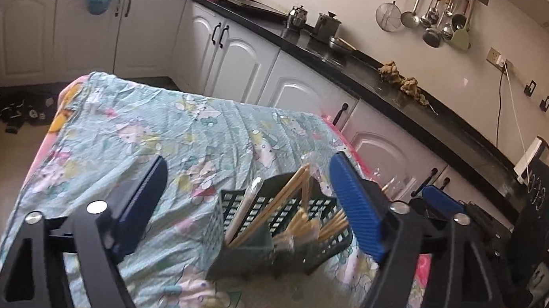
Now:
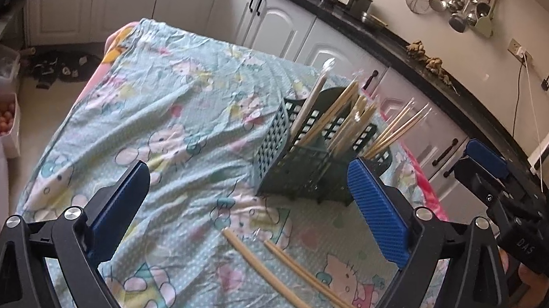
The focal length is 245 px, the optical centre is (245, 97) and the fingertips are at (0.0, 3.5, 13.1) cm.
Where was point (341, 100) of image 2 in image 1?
[290, 186]
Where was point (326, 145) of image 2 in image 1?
[272, 237]
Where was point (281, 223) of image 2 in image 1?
[232, 307]
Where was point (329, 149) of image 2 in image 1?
[274, 243]
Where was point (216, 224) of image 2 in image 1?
out of view
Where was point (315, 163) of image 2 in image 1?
[260, 256]
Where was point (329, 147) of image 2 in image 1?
[276, 240]
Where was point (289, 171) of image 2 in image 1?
[234, 263]
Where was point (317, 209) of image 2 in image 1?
[273, 285]
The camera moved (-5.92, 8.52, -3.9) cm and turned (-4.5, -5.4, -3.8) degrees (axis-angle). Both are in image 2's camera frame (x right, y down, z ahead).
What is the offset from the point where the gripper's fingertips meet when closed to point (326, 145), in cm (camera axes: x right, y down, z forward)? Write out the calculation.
In image 1: (272, 237)
Lens distortion: too large to triangulate
Depth ≈ 29.4 cm
Right of the camera ≈ 10.3 cm
Down from the camera ≈ 6.0 cm
Offset = (right, down, depth) - fingertips = (10.3, 6.0, 29.4) - (0.0, 3.5, 13.1) = (10.3, 2.5, 16.3) cm
Would the fingertips close on that exact spot? no
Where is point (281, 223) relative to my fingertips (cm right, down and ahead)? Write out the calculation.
In image 1: (232, 307)
Lens distortion: too large to triangulate
Depth ≈ 29.2 cm
Right of the camera ≈ 4.8 cm
Down from the camera ≈ 16.8 cm
Offset = (right, down, depth) - fingertips = (4.8, 16.8, 29.2) - (0.0, 3.5, 13.1) = (4.8, 13.3, 16.1) cm
Would the fingertips close on that exact spot? no
